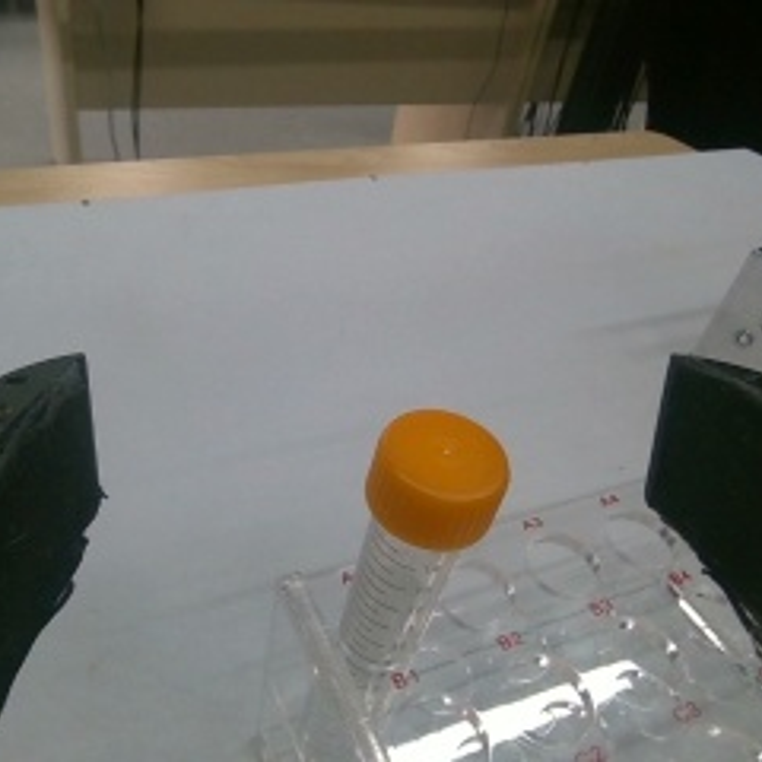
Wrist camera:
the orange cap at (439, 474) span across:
20 mm.
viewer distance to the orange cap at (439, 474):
102 mm.
